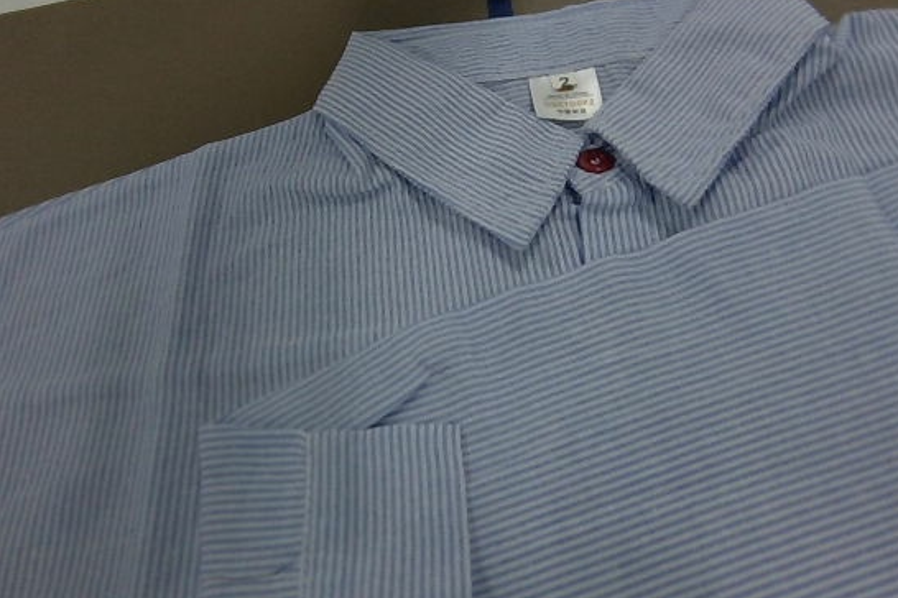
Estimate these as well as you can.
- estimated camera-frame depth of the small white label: 28.6 cm
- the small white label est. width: 2.5 cm
